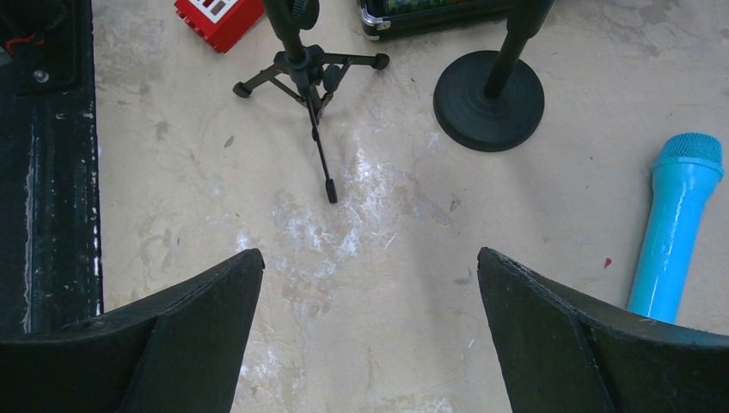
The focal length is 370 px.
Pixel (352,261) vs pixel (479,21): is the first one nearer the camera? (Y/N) Y
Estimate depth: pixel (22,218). 36.7 cm
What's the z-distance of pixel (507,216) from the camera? 35.2 cm
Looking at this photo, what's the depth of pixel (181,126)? 39.4 cm
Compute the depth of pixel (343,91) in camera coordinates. 39.6 cm
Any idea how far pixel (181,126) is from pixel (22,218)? 17.7 cm
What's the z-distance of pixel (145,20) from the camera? 43.4 cm
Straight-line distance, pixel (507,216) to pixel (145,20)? 46.4 cm
